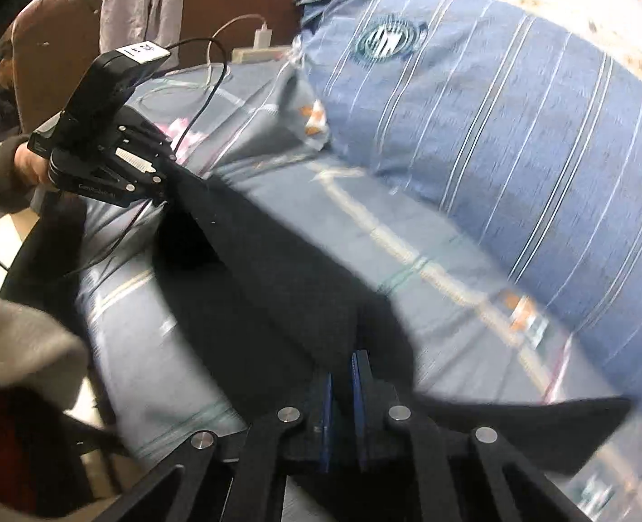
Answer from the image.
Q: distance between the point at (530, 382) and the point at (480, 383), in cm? 7.2 cm.
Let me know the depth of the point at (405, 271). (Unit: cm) 29.7 cm.
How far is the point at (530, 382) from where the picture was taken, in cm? 20.7 cm.
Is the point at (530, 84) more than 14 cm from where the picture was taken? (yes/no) Yes.
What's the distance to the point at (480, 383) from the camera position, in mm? 206 mm.
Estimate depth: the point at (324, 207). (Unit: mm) 375 mm.
